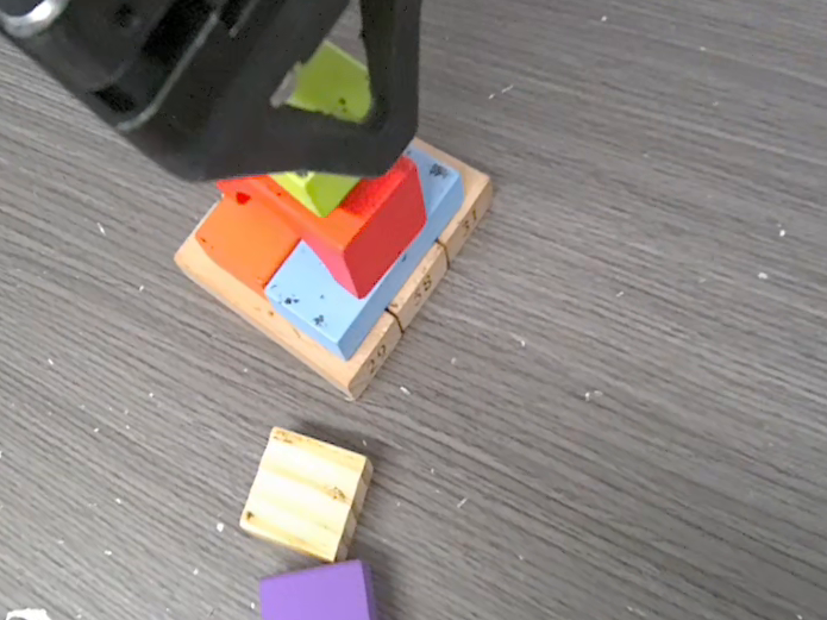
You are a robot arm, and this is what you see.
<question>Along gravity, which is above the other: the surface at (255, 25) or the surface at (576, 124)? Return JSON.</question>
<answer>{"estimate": "surface at (255, 25)"}</answer>
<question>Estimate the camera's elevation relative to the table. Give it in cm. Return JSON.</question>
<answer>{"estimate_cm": 23.2}</answer>
